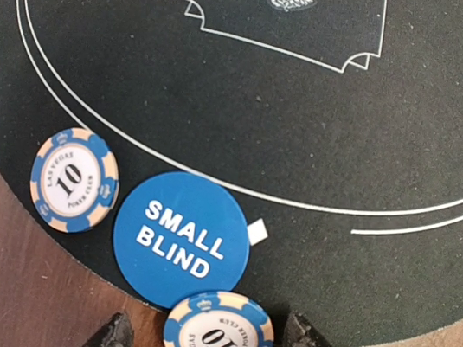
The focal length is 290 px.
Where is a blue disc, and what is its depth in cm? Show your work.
Position in the image: (182, 246)
Endpoints: (161, 174), (197, 292)
Apparent size = √((197 − 161)² + (292 − 174)²) = 123 px
True size ≈ 4.4 cm
Distance from the camera = focal length × true size / apparent size = 290 × 4.4 / 123 = 10.4 cm
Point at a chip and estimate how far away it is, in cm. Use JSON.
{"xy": [218, 332], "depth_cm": 9.4}
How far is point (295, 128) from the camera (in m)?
0.100
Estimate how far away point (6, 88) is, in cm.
12.0
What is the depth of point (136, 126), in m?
0.108
